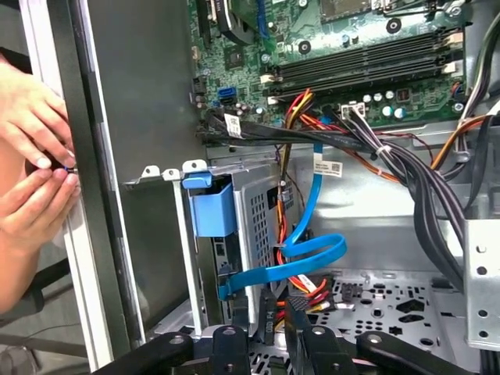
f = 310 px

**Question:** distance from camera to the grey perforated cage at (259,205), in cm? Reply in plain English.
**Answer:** The depth of the grey perforated cage at (259,205) is 22.4 cm.

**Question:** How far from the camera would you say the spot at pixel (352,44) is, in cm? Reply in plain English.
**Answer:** In camera coordinates, the spot at pixel (352,44) has a depth of 26.8 cm.

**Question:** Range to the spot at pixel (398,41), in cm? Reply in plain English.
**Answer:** The camera's distance to the spot at pixel (398,41) comes out to 25.0 cm.

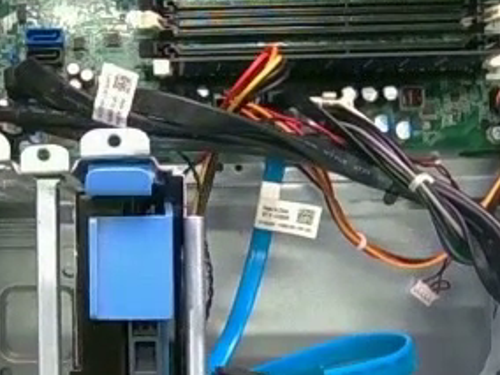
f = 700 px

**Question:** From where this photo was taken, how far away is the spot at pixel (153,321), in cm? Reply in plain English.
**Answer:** In this image, the depth of the spot at pixel (153,321) is roughly 17.8 cm.

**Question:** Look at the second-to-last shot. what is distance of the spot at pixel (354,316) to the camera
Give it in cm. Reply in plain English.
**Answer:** The camera is separated from the spot at pixel (354,316) by 25.1 cm.

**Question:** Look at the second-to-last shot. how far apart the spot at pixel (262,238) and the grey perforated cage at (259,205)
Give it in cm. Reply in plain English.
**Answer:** Straight-line distance, the spot at pixel (262,238) to the grey perforated cage at (259,205): 2.5 cm.

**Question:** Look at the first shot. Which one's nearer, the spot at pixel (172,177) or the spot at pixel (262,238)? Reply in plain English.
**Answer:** Of the spot at pixel (262,238) and the spot at pixel (172,177), the one nearer the lens is the spot at pixel (172,177).

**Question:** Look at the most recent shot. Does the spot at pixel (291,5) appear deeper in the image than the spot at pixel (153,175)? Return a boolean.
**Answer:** true

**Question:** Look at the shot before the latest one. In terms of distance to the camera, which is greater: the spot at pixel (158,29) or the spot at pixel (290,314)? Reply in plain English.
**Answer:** Of the spot at pixel (158,29) and the spot at pixel (290,314), the one with the larger depth is the spot at pixel (158,29).

